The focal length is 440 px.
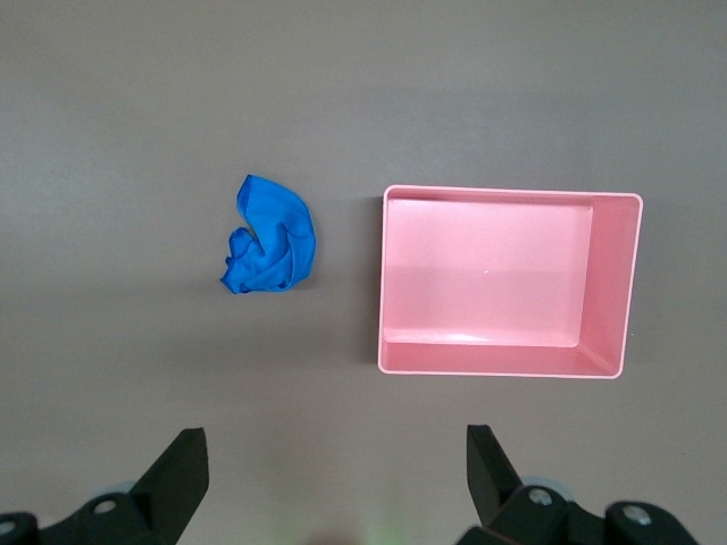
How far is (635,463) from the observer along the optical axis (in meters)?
0.702

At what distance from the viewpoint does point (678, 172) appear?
2.073 ft

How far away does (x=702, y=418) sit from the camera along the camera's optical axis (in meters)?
0.690

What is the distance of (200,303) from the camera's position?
66.4 centimetres

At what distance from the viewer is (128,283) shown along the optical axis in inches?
25.91

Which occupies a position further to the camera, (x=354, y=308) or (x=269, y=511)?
(x=269, y=511)

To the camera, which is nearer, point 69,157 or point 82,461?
point 69,157

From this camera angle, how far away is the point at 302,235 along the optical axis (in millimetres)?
621

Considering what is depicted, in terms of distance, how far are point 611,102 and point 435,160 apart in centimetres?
26.2

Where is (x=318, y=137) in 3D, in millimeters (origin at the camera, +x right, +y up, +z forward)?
(-68, 195, 627)

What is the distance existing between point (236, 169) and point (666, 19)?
2.080 feet

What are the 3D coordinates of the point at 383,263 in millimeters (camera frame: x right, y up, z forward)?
(23, 14, 593)

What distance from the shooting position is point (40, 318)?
665 millimetres

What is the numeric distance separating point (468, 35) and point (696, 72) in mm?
326

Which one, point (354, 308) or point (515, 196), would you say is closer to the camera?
point (515, 196)

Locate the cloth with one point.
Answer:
(269,249)

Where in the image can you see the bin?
(500, 279)

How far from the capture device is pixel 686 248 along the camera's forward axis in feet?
2.127

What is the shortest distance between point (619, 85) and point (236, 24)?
0.542 metres
